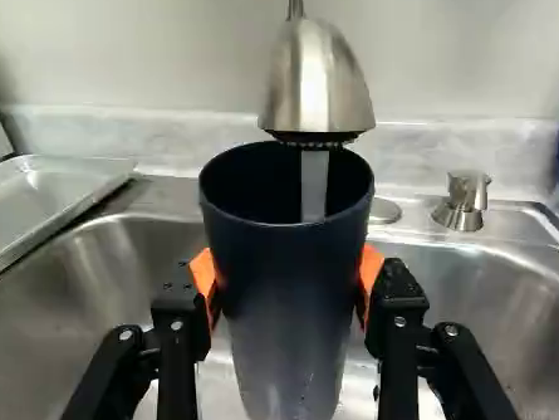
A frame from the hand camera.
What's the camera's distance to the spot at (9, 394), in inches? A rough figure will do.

12in

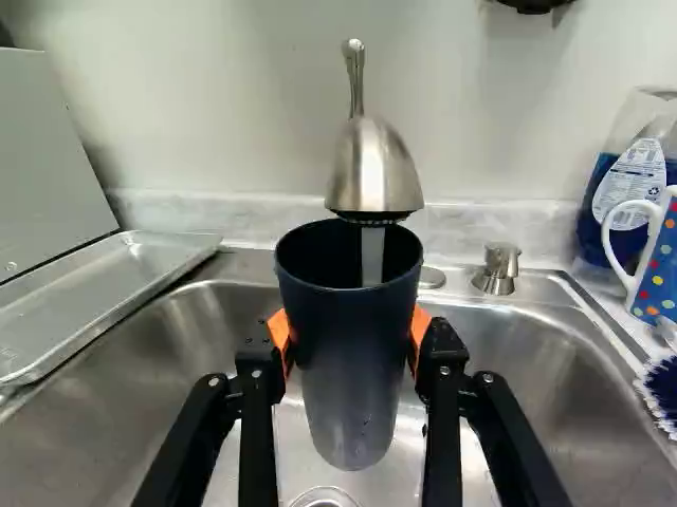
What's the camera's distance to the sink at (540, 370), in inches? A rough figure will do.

12in

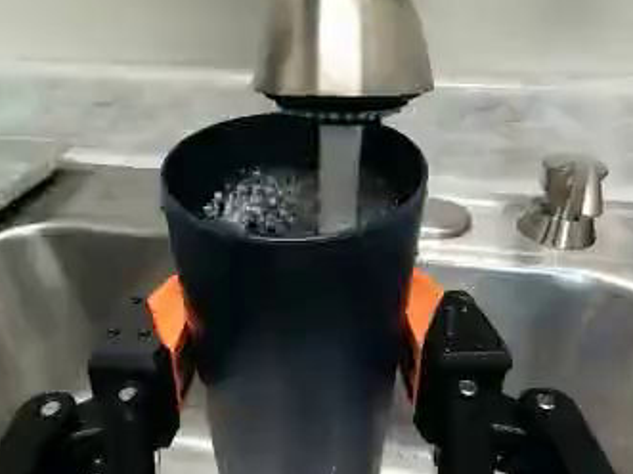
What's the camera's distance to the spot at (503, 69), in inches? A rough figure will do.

16in

